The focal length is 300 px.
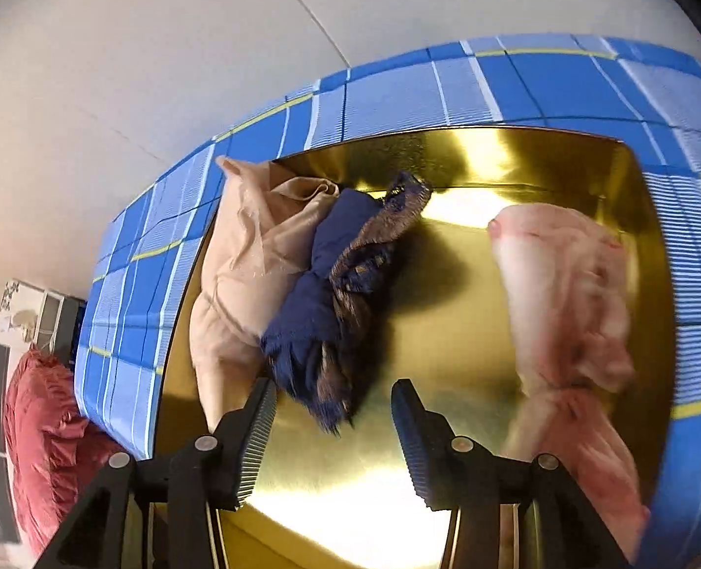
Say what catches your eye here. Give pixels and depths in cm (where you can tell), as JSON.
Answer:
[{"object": "blue checked tablecloth", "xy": [433, 91], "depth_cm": 22.4}, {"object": "red cushion", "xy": [40, 429]}, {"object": "pink cloth", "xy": [575, 306]}, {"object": "gold tray", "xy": [458, 346], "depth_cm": 15.1}, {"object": "peach cloth", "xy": [246, 262], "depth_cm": 17.3}]

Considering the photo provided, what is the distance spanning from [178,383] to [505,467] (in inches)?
8.25

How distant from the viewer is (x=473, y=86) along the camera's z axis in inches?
8.13

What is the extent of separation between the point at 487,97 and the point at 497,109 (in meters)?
0.019

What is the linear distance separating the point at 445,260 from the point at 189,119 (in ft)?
1.434

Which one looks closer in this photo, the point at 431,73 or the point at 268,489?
the point at 268,489

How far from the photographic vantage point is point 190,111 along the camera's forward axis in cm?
36.0

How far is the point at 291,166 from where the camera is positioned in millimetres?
200

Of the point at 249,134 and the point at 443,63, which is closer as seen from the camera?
the point at 443,63

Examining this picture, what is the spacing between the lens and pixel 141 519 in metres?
0.045

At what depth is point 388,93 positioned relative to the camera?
246 mm

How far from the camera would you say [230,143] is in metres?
0.352

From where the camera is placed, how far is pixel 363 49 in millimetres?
278

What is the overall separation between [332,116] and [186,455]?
29.7 cm

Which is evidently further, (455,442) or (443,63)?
(443,63)

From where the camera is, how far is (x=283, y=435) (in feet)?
0.590

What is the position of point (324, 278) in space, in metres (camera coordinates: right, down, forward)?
(-0.013, -0.003, 0.158)

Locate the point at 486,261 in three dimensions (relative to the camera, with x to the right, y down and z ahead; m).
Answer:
(0.077, -0.014, 0.159)
